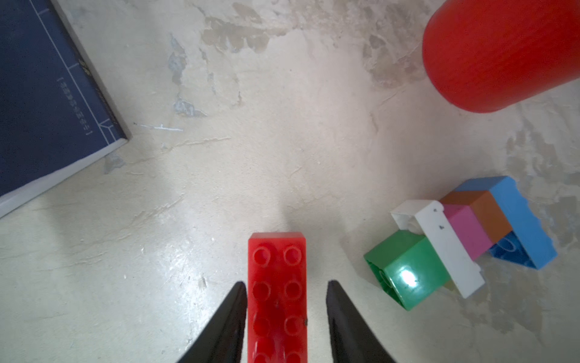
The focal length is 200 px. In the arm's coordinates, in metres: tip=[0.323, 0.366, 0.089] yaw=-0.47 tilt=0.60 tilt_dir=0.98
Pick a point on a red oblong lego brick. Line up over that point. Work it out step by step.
Red oblong lego brick: pixel (276, 251)
Where the gripper would land: (285, 285)
Offset right in the picture ≈ -0.005 m
Offset up in the picture ≈ 0.017 m
Picture right, in the arm's axes = (cos(yaw), sin(yaw)) = (cos(-0.47), sin(-0.47)) = (0.892, -0.453)
Picture up, in the arm's axes = (-sin(yaw), cos(yaw)) = (0.453, 0.892)
Move = offset right × picture right + offset up × picture up = -0.005 × (0.892, -0.453) + 0.017 × (0.453, 0.892) = (0.003, 0.017) m
Target = tip + move = (0.323, 0.366) + (0.003, 0.017) = (0.326, 0.383) m
Length of the move = √(0.003² + 0.017²) = 0.017 m
Lined up before the move (within 0.02 m)? 0.017 < 0.02, so yes
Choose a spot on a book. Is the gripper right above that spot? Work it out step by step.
Book: pixel (61, 129)
Where the gripper would land: (285, 285)
Offset right in the picture ≈ -0.169 m
Offset up in the picture ≈ 0.092 m
Picture right, in the arm's axes = (cos(yaw), sin(yaw)) = (cos(-0.47), sin(-0.47)) = (0.892, -0.453)
Picture up, in the arm's axes = (-sin(yaw), cos(yaw)) = (0.453, 0.892)
Move = offset right × picture right + offset up × picture up = -0.169 × (0.892, -0.453) + 0.092 × (0.453, 0.892) = (-0.109, 0.159) m
Target = tip + move = (0.323, 0.366) + (-0.109, 0.159) = (0.214, 0.525) m
Length of the move = √((-0.109)² + 0.159²) = 0.193 m
Lined up (within 0.02 m)? 0.193 ≥ 0.02, so no
